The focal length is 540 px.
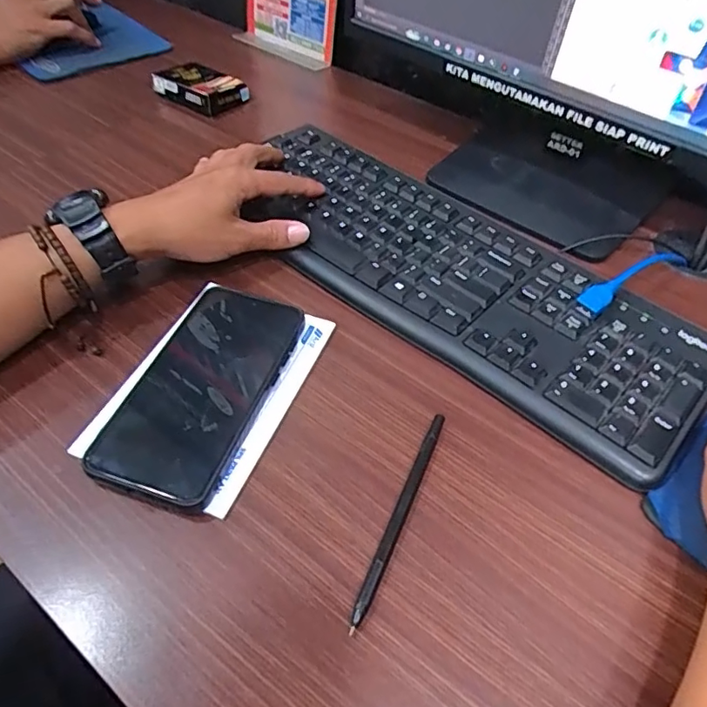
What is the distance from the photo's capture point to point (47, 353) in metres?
0.382

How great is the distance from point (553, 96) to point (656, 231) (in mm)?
159

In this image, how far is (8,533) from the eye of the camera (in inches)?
11.93

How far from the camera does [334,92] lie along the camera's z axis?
67.4 centimetres

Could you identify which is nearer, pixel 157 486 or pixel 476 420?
pixel 157 486

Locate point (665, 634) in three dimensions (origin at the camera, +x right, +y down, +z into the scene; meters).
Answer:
(0.159, 0.143, 0.277)

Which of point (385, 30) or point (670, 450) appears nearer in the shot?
point (670, 450)

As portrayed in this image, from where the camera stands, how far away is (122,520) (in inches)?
12.12

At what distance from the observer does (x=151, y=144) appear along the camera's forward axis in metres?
0.570

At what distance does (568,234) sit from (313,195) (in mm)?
228

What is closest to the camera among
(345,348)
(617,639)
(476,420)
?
(617,639)

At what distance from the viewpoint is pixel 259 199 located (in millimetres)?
446

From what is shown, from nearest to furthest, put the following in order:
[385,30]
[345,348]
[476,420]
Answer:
[476,420] < [345,348] < [385,30]

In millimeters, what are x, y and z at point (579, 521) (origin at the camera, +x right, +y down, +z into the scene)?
(131, 97, 316)

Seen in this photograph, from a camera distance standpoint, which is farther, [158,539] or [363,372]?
[363,372]

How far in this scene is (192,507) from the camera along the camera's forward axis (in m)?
0.305

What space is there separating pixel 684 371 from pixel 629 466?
0.087m

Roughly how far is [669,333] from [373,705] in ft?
1.026

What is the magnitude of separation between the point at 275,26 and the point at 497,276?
1.791 ft

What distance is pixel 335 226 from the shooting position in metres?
0.455

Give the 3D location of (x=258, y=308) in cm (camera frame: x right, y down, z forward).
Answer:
(-7.0, -3.3, 39.8)

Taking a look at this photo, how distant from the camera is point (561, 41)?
1.465ft

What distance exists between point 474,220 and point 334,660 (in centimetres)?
34.9
